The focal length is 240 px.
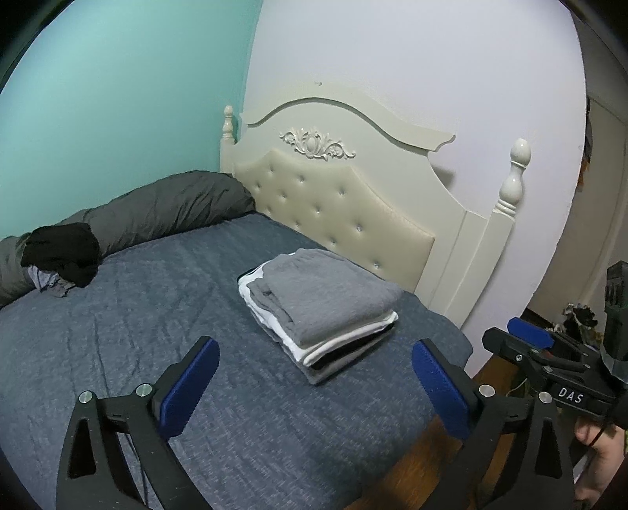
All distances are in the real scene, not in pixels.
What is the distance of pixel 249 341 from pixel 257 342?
2.0 cm

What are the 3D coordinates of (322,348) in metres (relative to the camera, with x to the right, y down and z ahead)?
(0.012, 0.145, 0.395)

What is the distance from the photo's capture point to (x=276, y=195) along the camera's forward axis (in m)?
1.03

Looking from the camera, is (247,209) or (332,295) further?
(247,209)

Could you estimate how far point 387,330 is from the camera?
1.745ft

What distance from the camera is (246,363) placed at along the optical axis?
506mm

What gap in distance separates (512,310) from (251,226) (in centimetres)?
109.3

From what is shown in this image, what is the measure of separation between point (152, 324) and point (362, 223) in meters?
0.72

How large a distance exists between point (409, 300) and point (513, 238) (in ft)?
1.28

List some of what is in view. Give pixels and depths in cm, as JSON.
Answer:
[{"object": "headboard", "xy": [353, 195], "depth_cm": 77.5}, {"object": "bedspread", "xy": [137, 314], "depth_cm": 55.3}, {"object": "grey duvet roll", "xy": [156, 207], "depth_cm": 84.6}]

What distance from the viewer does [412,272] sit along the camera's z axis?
0.72m

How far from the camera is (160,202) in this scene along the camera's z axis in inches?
33.99

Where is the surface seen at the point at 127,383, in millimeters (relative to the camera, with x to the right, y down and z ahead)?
(-425, 271, 372)

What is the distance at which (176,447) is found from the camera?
0.972 feet

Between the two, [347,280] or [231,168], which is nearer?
[347,280]

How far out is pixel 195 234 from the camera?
96.2 centimetres

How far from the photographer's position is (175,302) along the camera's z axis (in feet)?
2.06

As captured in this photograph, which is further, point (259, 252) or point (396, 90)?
point (259, 252)
